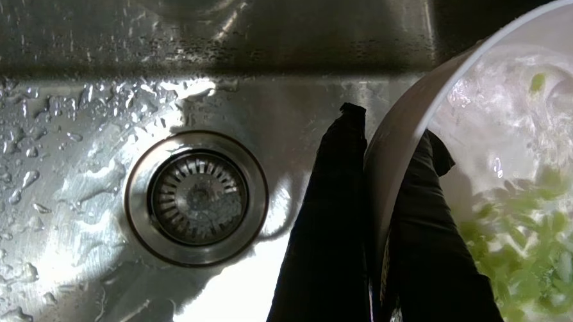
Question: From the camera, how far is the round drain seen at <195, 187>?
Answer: Approx. 36.1 cm.

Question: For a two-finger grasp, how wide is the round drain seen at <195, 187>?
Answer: Approx. 11.5 cm.

